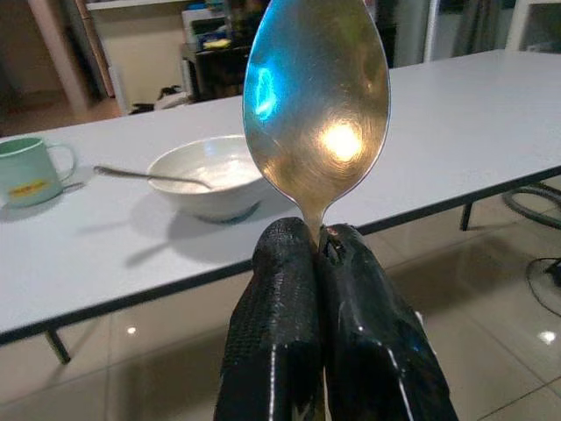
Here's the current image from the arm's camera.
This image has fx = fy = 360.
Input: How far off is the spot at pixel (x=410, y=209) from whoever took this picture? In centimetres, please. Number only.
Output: 38.7
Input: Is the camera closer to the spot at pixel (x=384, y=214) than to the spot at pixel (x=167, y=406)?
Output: Yes
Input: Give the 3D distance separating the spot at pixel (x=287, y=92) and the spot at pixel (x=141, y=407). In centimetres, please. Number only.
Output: 99.4
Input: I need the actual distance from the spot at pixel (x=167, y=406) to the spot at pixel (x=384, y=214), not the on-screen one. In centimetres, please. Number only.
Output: 79.0
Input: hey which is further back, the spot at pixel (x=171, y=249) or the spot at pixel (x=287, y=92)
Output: spot at pixel (x=171, y=249)
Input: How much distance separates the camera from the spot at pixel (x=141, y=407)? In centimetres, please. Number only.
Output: 88.1
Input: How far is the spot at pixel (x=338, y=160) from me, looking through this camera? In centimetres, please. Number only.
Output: 11.0
